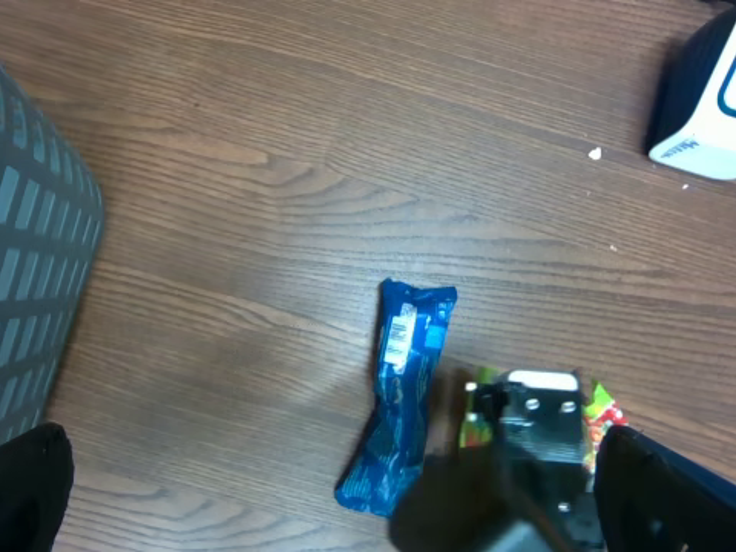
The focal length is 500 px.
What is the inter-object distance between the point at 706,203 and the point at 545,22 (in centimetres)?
21.8

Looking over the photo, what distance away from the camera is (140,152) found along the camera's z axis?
0.394 metres

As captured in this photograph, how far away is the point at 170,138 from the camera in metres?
0.399

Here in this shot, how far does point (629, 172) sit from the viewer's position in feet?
1.517

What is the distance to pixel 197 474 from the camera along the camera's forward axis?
38.9cm

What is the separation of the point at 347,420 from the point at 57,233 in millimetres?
256

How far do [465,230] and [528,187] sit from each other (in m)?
0.069

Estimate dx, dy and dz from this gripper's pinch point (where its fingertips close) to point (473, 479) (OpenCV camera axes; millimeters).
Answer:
(51, 48, 111)

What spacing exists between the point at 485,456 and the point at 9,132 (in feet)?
0.825

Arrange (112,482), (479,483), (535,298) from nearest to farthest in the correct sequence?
(479,483)
(112,482)
(535,298)

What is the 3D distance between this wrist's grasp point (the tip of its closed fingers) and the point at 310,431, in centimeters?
32.7

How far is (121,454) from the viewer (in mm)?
380

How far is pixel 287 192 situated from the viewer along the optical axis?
0.412m

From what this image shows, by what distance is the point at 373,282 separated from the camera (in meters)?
0.420

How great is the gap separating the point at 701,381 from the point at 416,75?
0.369 m

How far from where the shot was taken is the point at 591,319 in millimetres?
449

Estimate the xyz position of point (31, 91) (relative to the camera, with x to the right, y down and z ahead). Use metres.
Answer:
(-0.274, -0.151, 0.381)

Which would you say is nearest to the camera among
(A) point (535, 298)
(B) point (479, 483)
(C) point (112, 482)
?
(B) point (479, 483)

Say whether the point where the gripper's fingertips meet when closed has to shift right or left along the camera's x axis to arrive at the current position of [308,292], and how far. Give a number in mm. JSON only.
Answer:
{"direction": "left", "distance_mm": 41}

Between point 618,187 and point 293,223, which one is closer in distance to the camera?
point 293,223

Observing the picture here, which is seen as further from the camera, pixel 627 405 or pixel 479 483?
pixel 627 405

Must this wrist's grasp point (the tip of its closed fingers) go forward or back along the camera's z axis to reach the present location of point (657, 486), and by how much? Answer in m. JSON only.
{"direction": "back", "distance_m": 0.018}

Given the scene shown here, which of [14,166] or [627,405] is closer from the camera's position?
[14,166]

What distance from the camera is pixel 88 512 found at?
0.374m

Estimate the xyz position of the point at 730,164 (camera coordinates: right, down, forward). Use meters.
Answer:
(0.303, -0.093, 0.441)

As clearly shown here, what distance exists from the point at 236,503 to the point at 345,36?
401 mm

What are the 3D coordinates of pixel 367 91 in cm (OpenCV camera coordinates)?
(-0.2, -15.8, 42.8)
